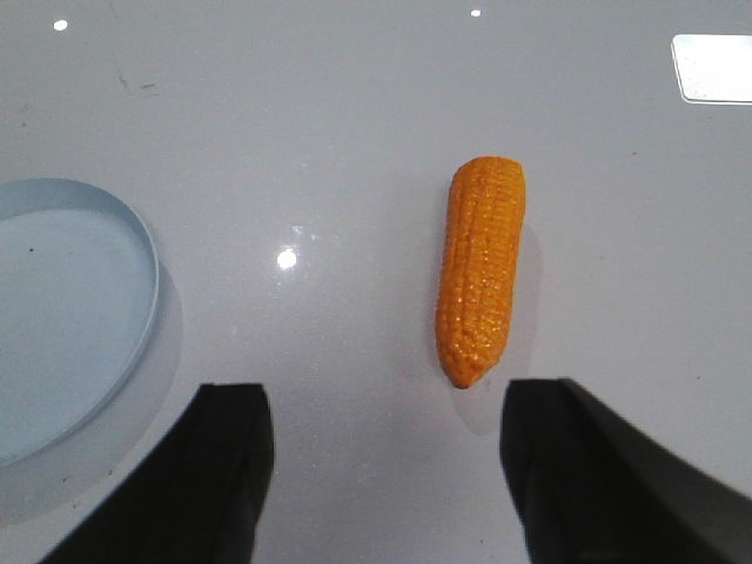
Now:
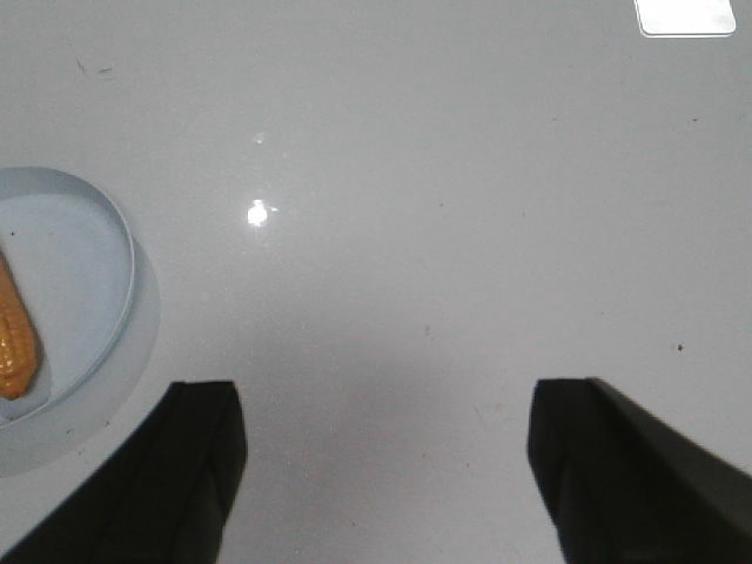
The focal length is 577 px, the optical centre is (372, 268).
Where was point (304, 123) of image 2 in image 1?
[356, 148]
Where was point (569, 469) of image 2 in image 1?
on the gripper
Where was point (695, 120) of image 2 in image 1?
out of view
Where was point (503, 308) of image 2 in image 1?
[580, 366]
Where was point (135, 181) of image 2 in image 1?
[169, 201]
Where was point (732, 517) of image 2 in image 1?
on the gripper
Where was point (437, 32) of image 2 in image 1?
[504, 59]
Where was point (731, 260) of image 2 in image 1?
out of view
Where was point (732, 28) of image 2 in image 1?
out of view
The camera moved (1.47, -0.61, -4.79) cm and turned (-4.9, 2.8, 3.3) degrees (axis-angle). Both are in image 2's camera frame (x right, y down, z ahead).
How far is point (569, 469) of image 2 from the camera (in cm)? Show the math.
In image 1: it moves with the camera, so can't triangulate
Estimated depth: about 9.0 cm
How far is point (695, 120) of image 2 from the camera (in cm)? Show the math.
In image 1: out of view, so can't triangulate
Estimated depth: about 41.9 cm
